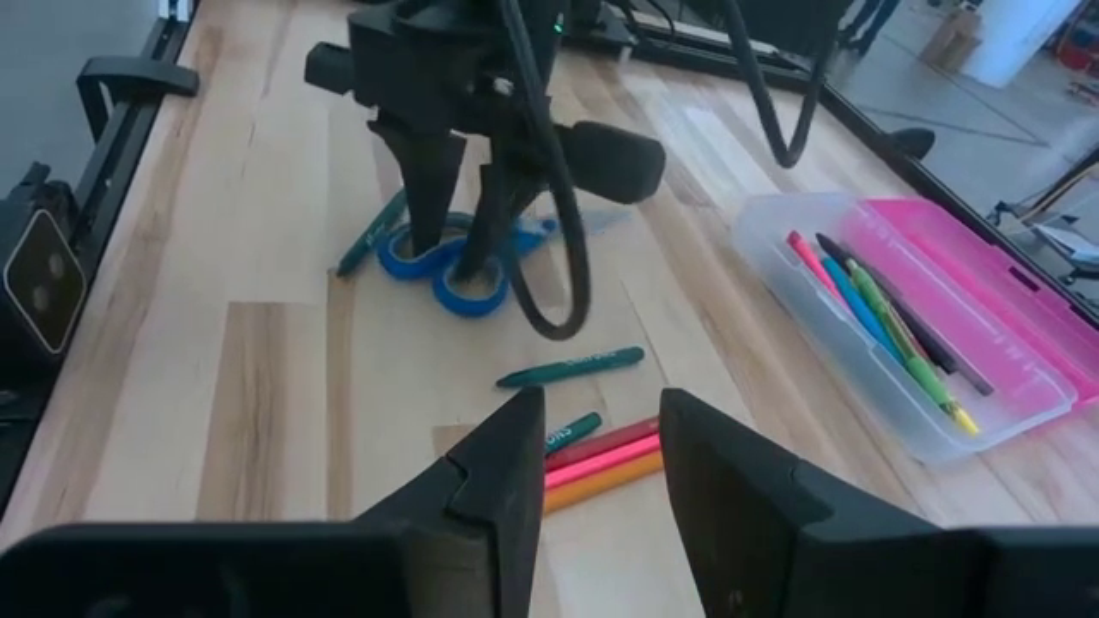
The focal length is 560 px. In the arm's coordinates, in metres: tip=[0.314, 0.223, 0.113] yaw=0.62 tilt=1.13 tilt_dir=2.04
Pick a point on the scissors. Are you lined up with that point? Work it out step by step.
Scissors: pixel (450, 266)
Spot straight below the gripper: (472, 604)
Offset right in the image ≈ -0.029 m
Offset up in the image ≈ 0.167 m
Image right, in the arm's axes = (cos(yaw), sin(yaw)) = (cos(0.62), sin(0.62)) = (0.814, 0.581)
Image up, in the arm's axes = (-sin(yaw), cos(yaw)) = (-0.581, 0.814)
Move = offset right × image right + offset up × image up = -0.029 × (0.814, 0.581) + 0.167 × (-0.581, 0.814) = (-0.121, 0.119) m
Goal = tip + move = (0.314, 0.223) + (-0.121, 0.119) = (0.193, 0.342) m
Length of the move = √((-0.121)² + 0.119²) = 0.170 m
Lined up (within 0.02 m)? 0.170 ≥ 0.02, so no
